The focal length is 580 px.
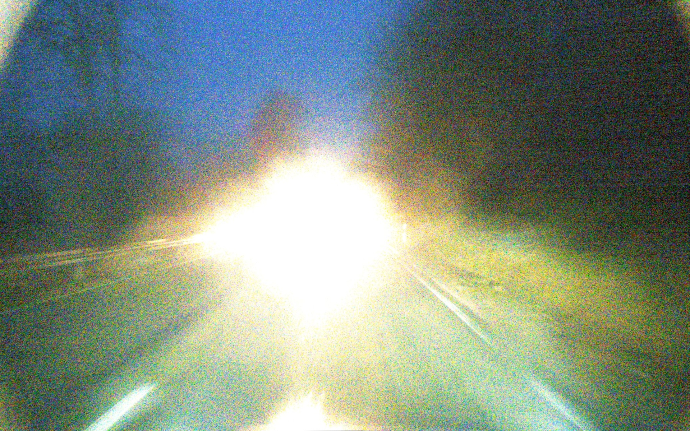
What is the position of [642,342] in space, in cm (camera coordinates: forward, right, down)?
(644, 323, 139)

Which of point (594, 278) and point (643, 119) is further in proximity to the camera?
point (643, 119)

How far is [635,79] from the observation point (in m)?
14.3

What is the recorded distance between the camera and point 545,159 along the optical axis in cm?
2031

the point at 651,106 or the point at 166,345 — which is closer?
the point at 166,345

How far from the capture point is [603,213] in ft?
51.0

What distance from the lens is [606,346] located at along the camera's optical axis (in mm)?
6193

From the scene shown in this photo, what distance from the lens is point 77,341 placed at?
6.84m

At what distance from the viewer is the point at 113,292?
1162 centimetres

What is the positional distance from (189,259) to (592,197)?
13.3 m

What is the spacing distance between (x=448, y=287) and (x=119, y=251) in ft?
51.8

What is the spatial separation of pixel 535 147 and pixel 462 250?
18.5 feet

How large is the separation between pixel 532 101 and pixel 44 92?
55.0ft

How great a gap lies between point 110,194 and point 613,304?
2016 cm

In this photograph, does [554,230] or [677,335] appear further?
[554,230]

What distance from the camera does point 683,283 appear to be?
7.36m

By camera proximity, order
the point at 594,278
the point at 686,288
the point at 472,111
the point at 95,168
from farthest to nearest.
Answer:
the point at 472,111
the point at 95,168
the point at 594,278
the point at 686,288

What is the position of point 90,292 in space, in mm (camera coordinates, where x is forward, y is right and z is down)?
(11610, -5202, 1528)

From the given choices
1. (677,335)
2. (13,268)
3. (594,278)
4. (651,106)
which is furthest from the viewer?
(651,106)

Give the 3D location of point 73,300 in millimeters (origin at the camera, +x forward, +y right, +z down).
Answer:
(10284, -4915, 1488)

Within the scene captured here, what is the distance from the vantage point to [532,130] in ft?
66.8

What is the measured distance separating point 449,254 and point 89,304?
12865 mm

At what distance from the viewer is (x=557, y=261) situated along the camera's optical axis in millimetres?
11423
